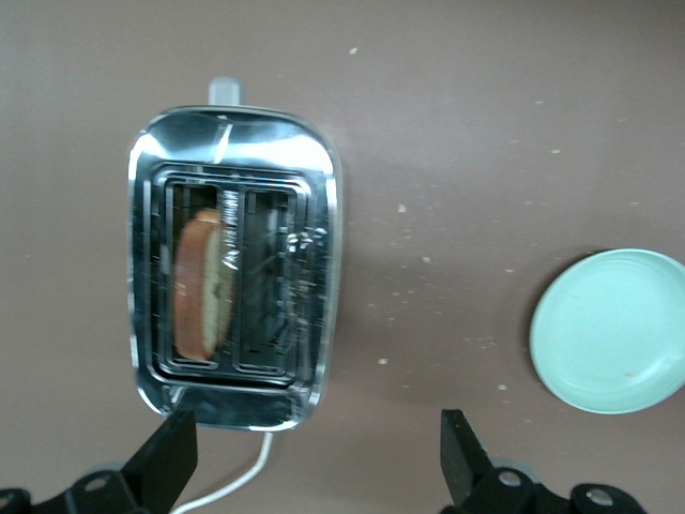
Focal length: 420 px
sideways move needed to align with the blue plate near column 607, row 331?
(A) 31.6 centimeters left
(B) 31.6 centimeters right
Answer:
(B) 31.6 centimeters right
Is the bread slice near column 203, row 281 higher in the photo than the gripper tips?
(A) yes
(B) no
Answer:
(A) yes
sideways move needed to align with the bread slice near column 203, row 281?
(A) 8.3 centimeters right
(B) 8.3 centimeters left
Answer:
(B) 8.3 centimeters left
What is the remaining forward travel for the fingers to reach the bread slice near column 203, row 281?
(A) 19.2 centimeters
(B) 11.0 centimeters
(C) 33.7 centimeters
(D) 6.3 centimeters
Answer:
(B) 11.0 centimeters
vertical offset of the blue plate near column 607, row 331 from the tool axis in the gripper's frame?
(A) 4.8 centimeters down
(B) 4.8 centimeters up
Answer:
(A) 4.8 centimeters down
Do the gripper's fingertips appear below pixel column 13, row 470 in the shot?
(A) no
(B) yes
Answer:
(A) no
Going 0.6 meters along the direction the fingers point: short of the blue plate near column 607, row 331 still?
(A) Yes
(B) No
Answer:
(B) No
